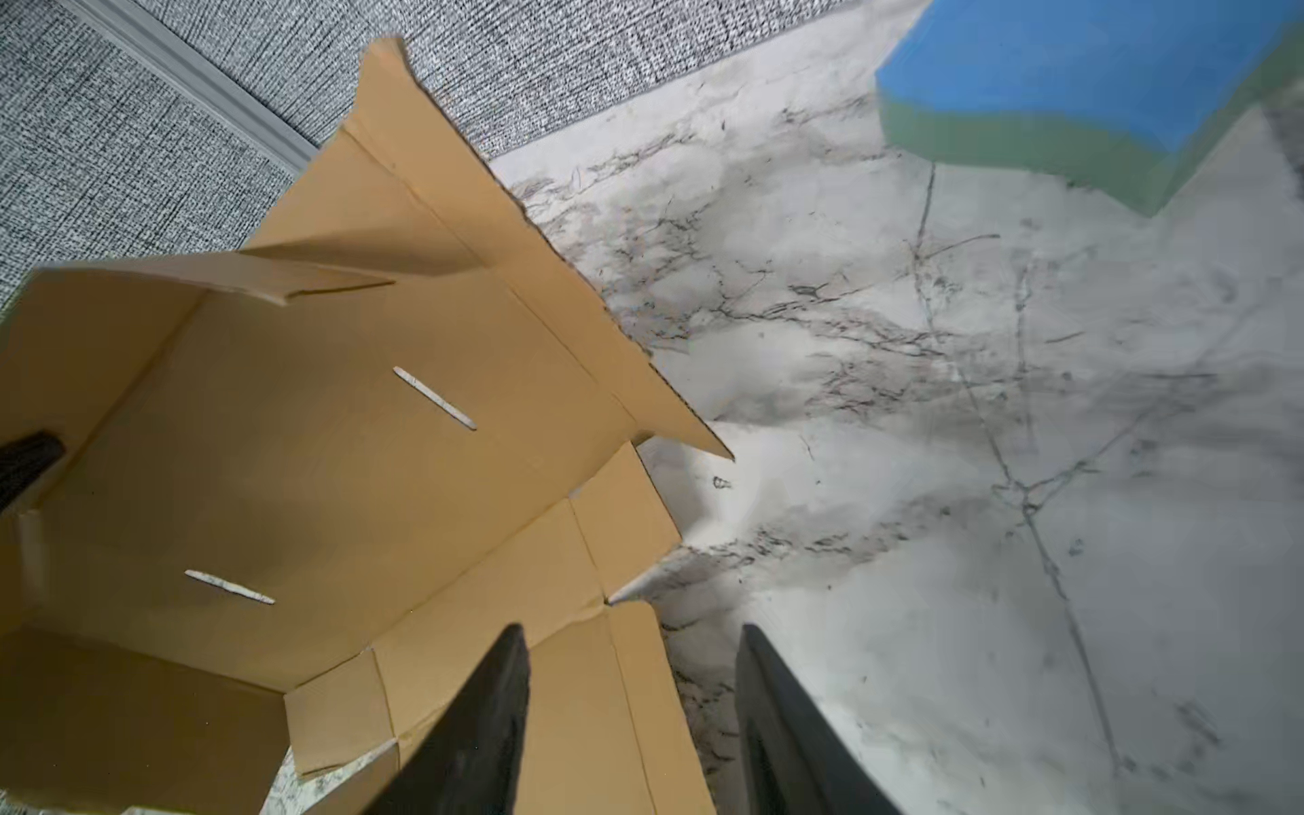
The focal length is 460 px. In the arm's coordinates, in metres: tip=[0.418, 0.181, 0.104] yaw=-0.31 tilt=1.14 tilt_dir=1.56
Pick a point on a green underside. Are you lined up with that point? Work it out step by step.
Green underside: at (1102, 159)
Spot straight below the gripper: (770, 673)
Gap right in the image ≈ 0.144 m
Gap up in the image ≈ 0.130 m
Image right, in the arm's axes = (cos(yaw), sin(yaw)) = (cos(-0.31), sin(-0.31)) = (0.952, -0.305)
Image up, in the arm's axes = (-sin(yaw), cos(yaw)) = (0.305, 0.952)
Move = gap right × image right + gap up × image up = 0.144 × (0.952, -0.305) + 0.130 × (0.305, 0.952) = (0.177, 0.080) m
New position = tip + move = (0.418, 0.181) + (0.177, 0.080) = (0.595, 0.261) m
Length of the move = √(0.177² + 0.080²) = 0.194 m
Lined up (within 0.02 m)? 0.194 ≥ 0.02, so no
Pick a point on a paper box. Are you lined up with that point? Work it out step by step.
Paper box: at (350, 411)
Spot straight below the gripper: (770, 673)
Gap right in the image ≈ -0.116 m
Gap up in the image ≈ 0.083 m
Image right, in the arm's axes = (cos(yaw), sin(yaw)) = (cos(-0.31), sin(-0.31)) = (0.952, -0.305)
Image up, in the arm's axes = (-sin(yaw), cos(yaw)) = (0.305, 0.952)
Move = gap right × image right + gap up × image up = -0.116 × (0.952, -0.305) + 0.083 × (0.305, 0.952) = (-0.085, 0.114) m
New position = tip + move = (0.418, 0.181) + (-0.085, 0.114) = (0.333, 0.295) m
Length of the move = √((-0.085)² + 0.114²) = 0.142 m
Lined up (within 0.02 m)? 0.142 ≥ 0.02, so no
